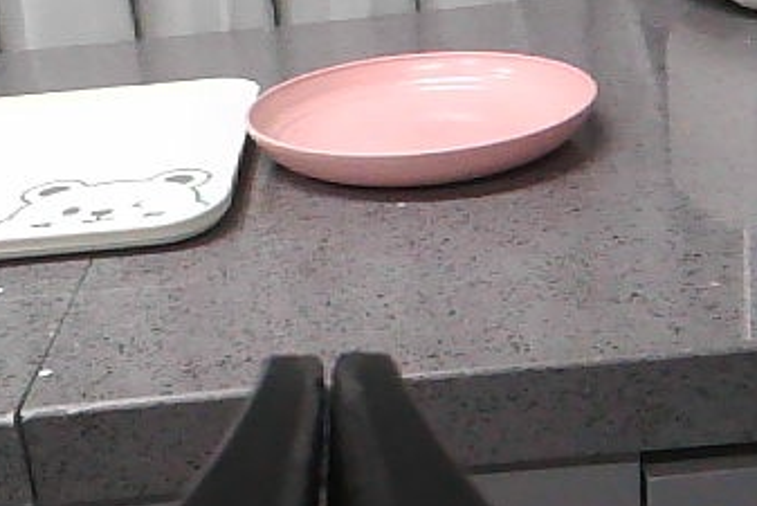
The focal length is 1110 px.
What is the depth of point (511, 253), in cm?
48.9
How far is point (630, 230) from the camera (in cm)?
50.0
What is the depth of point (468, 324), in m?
0.43
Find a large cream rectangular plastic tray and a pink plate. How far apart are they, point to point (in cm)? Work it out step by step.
Large cream rectangular plastic tray: pixel (97, 169), depth: about 64.3 cm
Pink plate: pixel (432, 115), depth: about 66.8 cm
Gap in the image plane: about 19.8 cm
Depth gap = 66.8 - 64.3 = 2.5 cm
Total distance = sqrt(gap in the image plane^2 + depth gap^2) = sqrt(19.8^2 + 2.5^2) = 20.0 cm
